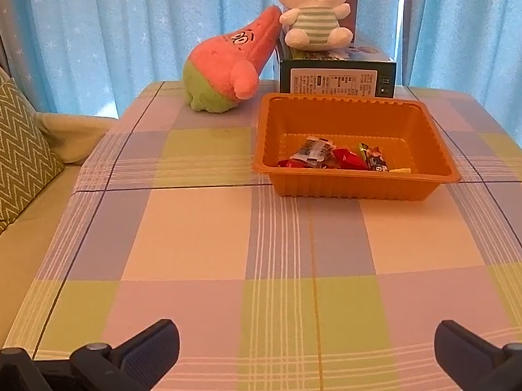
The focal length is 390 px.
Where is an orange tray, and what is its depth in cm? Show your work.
Position in the image: (433, 132)
Edge pixels: (255, 143), (449, 151)
Size in pixels = √((449 − 255)² + (151 − 143)²) = 194 px
Real size ≈ 27.2 cm
Distance from the camera = focal length × real size ÷ size in pixels = 390 × 27.2 ÷ 194 = 54.7 cm
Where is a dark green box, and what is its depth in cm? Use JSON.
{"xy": [336, 76], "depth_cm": 63.7}
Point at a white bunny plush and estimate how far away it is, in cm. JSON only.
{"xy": [314, 4], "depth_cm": 58.3}
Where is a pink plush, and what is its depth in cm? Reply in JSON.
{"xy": [231, 64], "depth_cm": 66.3}
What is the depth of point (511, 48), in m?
0.83
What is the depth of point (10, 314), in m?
0.70
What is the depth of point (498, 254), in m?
0.47
